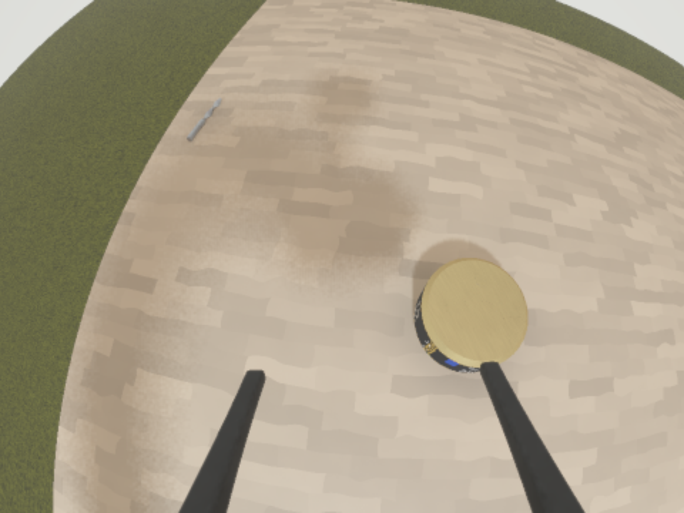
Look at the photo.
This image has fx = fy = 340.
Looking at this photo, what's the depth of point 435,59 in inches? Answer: 16.9 in
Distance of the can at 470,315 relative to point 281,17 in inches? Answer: 22.5 in
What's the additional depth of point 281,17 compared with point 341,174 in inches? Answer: 6.7 in
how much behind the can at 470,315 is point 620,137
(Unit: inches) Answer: 6.0 in
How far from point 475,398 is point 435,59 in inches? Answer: 17.7 in
